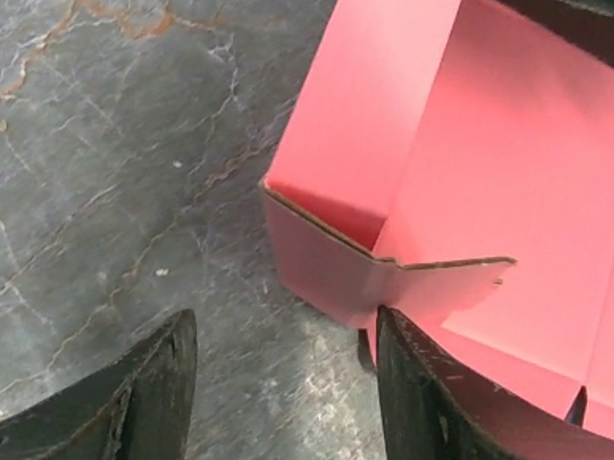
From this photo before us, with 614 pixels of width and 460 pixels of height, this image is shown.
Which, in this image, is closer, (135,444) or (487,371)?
(135,444)

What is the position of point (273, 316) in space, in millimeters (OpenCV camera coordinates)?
(-10, 26, 184)

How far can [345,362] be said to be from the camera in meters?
0.187

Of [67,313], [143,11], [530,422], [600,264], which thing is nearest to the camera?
[530,422]

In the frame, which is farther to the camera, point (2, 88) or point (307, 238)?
point (2, 88)

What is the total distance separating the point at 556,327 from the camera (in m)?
0.205

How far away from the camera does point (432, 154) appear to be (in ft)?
0.678

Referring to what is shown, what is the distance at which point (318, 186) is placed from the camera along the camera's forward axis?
11.3cm

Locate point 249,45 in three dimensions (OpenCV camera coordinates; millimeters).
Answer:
(-18, -59, 199)

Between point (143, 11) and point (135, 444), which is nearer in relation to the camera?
point (135, 444)

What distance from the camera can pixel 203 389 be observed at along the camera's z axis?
174 mm

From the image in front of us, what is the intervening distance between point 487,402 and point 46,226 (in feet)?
0.429

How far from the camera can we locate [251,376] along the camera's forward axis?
0.179m

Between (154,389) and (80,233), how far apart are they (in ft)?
0.275

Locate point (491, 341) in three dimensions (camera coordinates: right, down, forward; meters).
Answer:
(0.059, 0.036, 0.199)

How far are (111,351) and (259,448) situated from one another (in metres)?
0.050

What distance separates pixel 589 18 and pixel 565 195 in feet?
0.304

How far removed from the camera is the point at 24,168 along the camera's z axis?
0.174 metres

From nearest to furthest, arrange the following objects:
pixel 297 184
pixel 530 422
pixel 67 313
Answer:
pixel 530 422, pixel 297 184, pixel 67 313

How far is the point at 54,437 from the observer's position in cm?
7.7

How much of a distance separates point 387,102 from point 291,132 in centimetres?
1.9

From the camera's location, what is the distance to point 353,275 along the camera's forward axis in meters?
0.133
